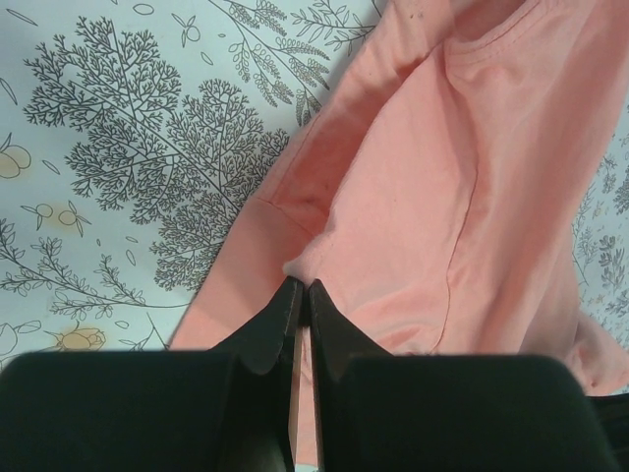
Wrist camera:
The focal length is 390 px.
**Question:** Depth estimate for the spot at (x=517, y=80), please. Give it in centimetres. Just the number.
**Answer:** 19.6

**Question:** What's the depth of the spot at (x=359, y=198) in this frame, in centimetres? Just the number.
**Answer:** 20.3

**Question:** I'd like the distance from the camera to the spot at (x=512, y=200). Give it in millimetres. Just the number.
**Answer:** 254

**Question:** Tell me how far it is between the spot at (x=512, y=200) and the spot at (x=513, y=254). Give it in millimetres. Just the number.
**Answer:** 47

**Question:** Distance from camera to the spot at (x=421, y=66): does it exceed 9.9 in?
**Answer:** No

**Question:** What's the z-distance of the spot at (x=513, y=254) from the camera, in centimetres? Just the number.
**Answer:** 27.9

